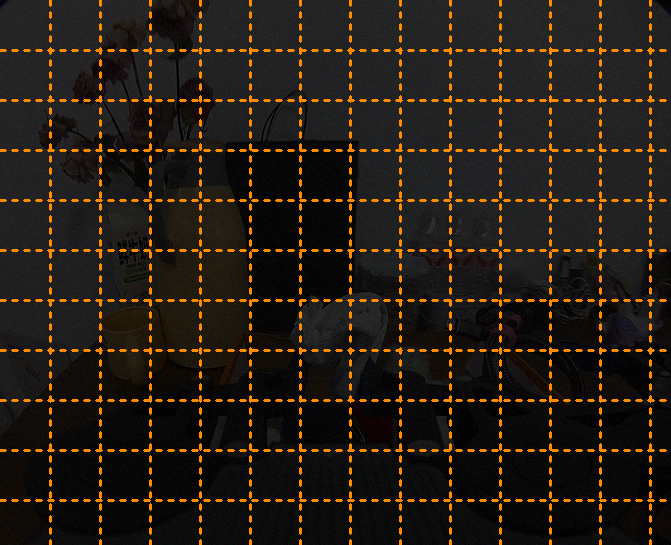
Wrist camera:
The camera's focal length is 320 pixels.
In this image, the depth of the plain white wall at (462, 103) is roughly 57 cm.
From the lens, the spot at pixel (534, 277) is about 69 cm away.
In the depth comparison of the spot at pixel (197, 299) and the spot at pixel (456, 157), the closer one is the spot at pixel (197, 299).
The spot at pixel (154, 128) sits 37 cm from the camera.
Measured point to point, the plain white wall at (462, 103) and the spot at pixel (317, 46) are 33 cm apart.
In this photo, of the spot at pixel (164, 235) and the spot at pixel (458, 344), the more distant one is the spot at pixel (458, 344).
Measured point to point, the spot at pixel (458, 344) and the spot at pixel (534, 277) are 45 cm apart.
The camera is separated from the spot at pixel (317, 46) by 53 cm.
